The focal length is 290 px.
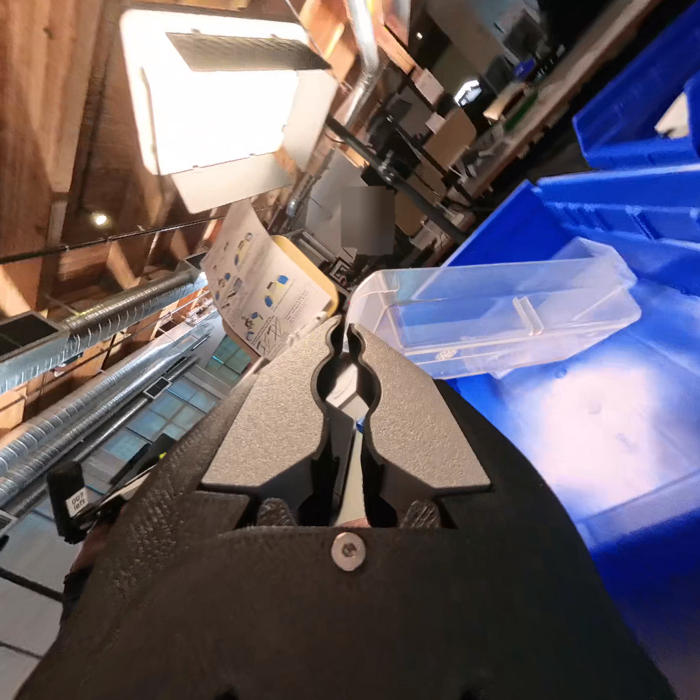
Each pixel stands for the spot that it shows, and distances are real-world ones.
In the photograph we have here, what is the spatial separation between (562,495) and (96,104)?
3847 millimetres

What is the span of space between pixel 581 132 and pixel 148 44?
58.0cm

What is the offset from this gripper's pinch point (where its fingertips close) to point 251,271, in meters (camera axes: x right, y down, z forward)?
(-0.247, -0.184, 0.587)

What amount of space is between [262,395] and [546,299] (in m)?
0.15

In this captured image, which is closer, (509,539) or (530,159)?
(509,539)

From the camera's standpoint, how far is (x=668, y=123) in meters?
0.37

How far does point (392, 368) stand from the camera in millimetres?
101

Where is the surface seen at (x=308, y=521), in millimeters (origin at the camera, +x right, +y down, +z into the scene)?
(-60, 252, 431)

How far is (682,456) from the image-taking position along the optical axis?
0.15 meters

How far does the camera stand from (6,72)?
1.86 meters

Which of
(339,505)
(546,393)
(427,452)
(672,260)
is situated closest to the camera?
(427,452)

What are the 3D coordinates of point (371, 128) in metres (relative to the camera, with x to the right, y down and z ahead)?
(0.106, -1.095, 1.454)

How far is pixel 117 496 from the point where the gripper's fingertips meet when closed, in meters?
0.53

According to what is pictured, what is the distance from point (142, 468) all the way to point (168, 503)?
5.99m

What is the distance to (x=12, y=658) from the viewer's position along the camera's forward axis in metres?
4.30

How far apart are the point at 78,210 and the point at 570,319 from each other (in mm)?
4253

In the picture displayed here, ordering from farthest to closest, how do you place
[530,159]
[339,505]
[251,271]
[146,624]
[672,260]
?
[530,159] > [251,271] > [339,505] > [672,260] > [146,624]

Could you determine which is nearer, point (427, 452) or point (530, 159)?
point (427, 452)

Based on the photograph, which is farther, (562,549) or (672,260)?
(672,260)

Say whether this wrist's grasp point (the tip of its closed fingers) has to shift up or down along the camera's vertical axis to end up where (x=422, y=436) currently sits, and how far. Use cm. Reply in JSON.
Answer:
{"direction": "down", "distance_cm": 3.7}

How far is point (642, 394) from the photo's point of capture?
7.37 inches

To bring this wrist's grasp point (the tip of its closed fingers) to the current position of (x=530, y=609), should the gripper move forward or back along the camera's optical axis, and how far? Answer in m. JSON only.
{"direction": "back", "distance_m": 0.108}

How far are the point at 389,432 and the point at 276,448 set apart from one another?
0.03 meters

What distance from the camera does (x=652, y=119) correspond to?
407 millimetres

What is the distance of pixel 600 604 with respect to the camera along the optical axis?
49 mm

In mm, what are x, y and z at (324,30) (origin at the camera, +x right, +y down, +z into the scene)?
(-355, -4487, 4119)

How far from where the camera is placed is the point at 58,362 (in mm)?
2805
